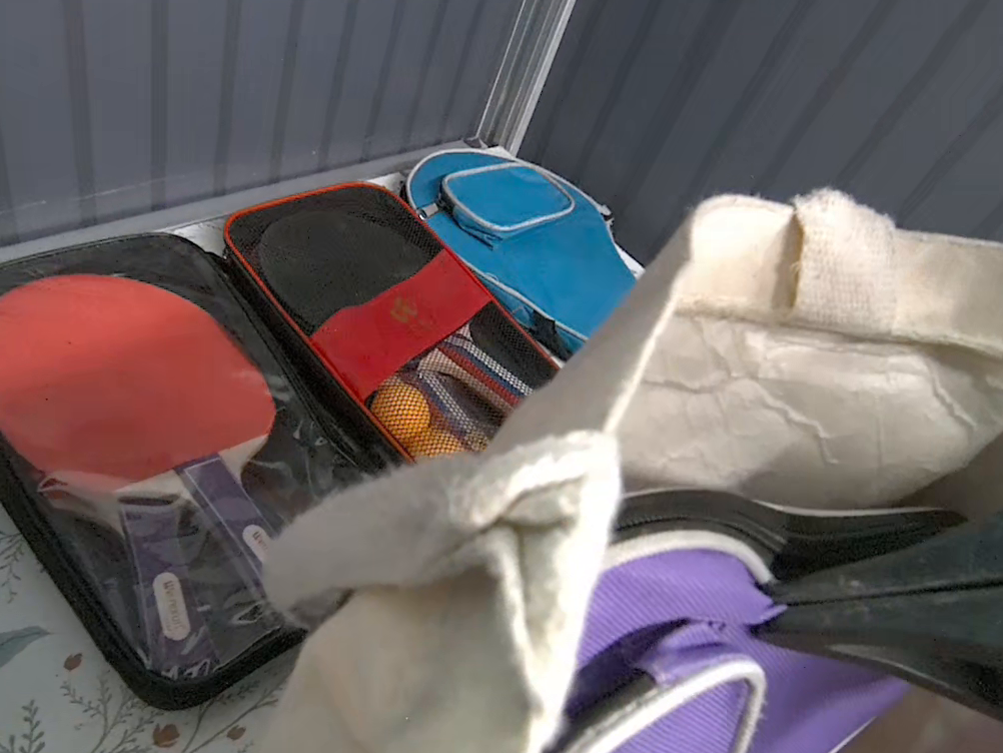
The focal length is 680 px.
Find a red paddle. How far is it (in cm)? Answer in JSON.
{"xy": [124, 394], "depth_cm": 37.6}
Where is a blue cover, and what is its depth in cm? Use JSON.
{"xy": [525, 227], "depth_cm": 59.1}
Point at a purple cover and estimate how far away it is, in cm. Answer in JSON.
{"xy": [698, 623], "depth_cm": 14.6}
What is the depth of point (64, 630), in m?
0.323
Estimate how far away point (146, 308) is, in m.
0.414
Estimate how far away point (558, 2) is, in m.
0.692
